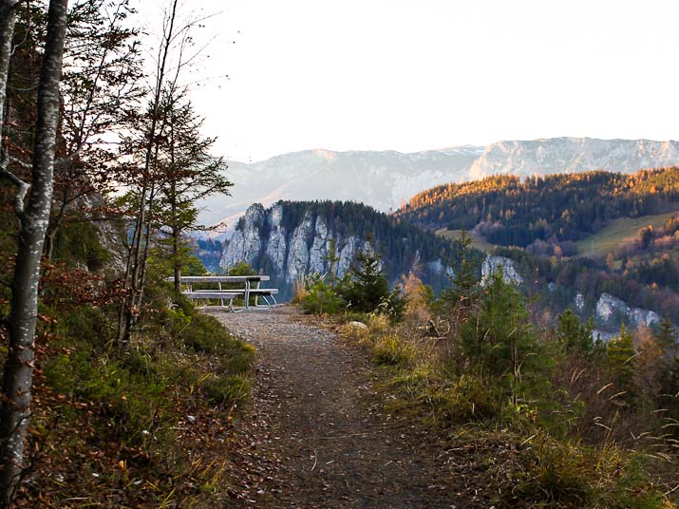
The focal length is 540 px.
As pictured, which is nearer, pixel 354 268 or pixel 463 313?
pixel 463 313

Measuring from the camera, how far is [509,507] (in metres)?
4.57

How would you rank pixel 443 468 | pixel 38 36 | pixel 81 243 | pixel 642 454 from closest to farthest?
pixel 642 454
pixel 443 468
pixel 38 36
pixel 81 243

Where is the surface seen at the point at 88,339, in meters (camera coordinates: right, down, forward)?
(-3.12, 1.06, 7.03)

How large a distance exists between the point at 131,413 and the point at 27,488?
158cm

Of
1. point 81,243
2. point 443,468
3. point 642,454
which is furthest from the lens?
point 81,243

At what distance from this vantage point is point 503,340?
7.02m

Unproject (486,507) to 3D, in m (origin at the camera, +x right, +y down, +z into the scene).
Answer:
(1.30, 2.23, 4.67)

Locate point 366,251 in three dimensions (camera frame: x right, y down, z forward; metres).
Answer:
(0.88, -0.11, 17.21)

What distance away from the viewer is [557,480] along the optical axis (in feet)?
14.8

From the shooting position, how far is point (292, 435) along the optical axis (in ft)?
22.8

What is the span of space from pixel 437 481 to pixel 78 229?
6931mm

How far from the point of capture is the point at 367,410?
25.8 ft

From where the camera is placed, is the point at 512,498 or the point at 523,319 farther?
the point at 523,319

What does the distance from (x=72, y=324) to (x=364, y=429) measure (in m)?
3.88

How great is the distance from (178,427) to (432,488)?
8.85 feet

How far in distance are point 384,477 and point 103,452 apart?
2686 millimetres

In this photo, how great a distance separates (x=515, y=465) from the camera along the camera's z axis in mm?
5115

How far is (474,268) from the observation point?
32.6 ft

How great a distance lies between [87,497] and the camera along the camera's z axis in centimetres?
393

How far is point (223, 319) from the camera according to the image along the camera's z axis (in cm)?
1686

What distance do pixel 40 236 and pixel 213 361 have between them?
630cm

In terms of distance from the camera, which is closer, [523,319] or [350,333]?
[523,319]
